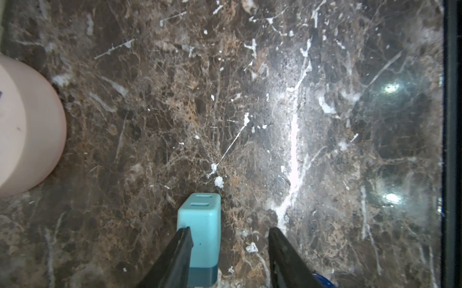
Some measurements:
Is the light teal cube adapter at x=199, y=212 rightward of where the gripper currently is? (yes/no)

no

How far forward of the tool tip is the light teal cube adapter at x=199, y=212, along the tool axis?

0.7cm

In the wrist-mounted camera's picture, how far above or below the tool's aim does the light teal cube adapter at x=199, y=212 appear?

0.9cm up

